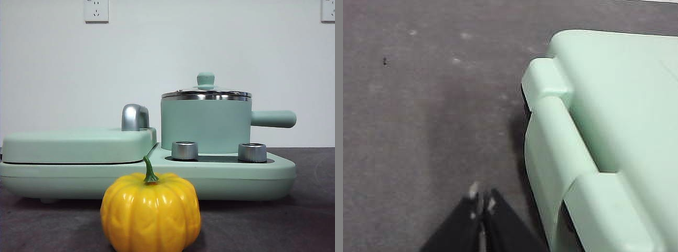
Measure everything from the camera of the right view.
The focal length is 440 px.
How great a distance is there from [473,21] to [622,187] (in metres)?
0.405

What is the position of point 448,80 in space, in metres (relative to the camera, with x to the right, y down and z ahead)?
(-0.061, -0.046, 0.432)

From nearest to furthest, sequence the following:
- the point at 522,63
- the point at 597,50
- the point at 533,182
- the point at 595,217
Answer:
the point at 595,217 < the point at 533,182 < the point at 597,50 < the point at 522,63

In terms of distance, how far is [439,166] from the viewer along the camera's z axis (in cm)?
32.4

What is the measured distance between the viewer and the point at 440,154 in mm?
334

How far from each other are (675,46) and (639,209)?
0.191 meters

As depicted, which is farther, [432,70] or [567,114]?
[432,70]

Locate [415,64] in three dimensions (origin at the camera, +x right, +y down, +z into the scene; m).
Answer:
(-0.098, -0.064, 0.446)

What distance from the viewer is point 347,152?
319 millimetres

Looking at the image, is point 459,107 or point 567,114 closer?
point 567,114

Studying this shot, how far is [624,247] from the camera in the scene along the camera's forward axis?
7.23 inches

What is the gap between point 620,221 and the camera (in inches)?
7.59

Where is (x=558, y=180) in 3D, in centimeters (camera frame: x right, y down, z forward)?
(2.5, 2.8, 23.6)

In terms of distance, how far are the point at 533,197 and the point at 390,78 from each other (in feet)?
0.631

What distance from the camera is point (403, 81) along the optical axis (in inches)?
16.39

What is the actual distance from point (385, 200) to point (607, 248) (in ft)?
0.517

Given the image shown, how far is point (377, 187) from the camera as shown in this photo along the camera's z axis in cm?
29.5

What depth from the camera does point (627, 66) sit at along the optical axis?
0.306 m

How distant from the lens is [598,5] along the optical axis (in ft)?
2.295

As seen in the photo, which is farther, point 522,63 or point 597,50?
point 522,63

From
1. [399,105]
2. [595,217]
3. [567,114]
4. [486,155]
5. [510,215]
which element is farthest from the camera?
[399,105]

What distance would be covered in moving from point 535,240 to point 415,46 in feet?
1.375

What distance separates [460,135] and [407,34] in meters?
0.203
